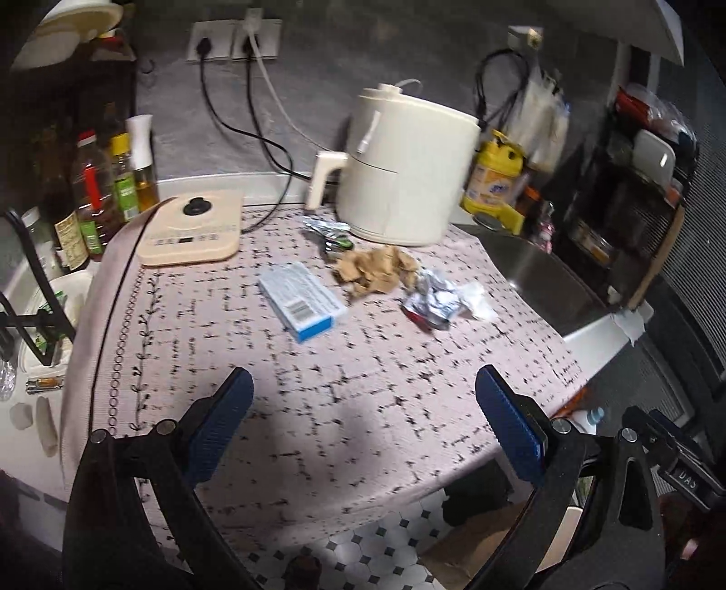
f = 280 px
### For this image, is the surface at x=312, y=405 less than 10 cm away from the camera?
No.

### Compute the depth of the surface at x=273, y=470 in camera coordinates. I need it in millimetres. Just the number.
187

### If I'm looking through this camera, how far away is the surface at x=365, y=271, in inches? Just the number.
14.3

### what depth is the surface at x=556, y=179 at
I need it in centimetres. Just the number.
66.0

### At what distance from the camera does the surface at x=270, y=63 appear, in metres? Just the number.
0.378

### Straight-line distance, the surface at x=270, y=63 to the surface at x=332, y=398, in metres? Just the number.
0.568

